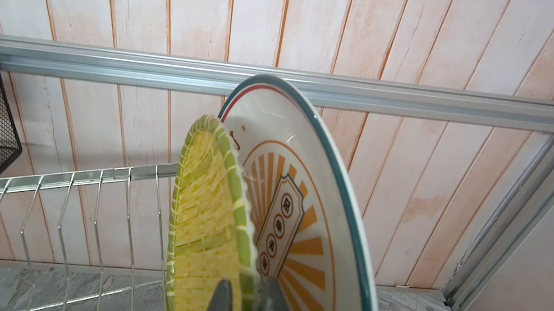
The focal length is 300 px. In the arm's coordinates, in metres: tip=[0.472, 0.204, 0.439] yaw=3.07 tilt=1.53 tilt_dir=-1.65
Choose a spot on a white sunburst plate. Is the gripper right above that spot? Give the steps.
White sunburst plate: at (307, 223)
Going straight down, the gripper lands at: (242, 295)
Error right in the picture ≈ 0.033 m
Error up in the picture ≈ 0.047 m
Picture right, in the arm's axes = (cos(yaw), sin(yaw)) = (cos(3.07), sin(3.07)) = (-0.997, 0.072)
Picture up, in the arm's axes = (-sin(yaw), cos(yaw)) = (-0.072, -0.997)
Move = error right * picture right + error up * picture up = 0.033 * (-0.997, 0.072) + 0.047 * (-0.072, -0.997) = (-0.036, -0.044) m
Target = tip + move = (0.472, 0.204) + (-0.036, -0.044) = (0.436, 0.160) m
Length of the move = sqrt((-0.036)^2 + (-0.044)^2) = 0.057 m
Lined up (within 0.02 m)? 0.057 >= 0.02, so no
